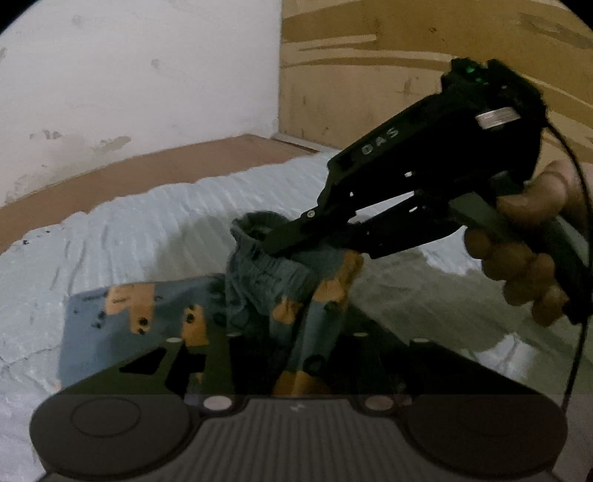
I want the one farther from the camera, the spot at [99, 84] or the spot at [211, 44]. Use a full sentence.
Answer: Comparing how far the spot at [99, 84] and the spot at [211, 44] are from the camera, the farther is the spot at [211, 44].
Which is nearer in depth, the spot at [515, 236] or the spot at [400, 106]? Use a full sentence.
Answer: In this photo, of the spot at [515, 236] and the spot at [400, 106], the one closer to the camera is the spot at [515, 236].
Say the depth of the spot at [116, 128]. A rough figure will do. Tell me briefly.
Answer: The spot at [116, 128] is at a depth of 883mm.
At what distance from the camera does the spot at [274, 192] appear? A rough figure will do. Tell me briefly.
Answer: The camera is separated from the spot at [274, 192] by 410mm.
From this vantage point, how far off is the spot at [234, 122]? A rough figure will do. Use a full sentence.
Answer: From where the picture was taken, the spot at [234, 122] is about 1184mm away.
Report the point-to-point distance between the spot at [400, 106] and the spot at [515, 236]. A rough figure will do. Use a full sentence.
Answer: From the spot at [400, 106] to the spot at [515, 236] it is 791mm.
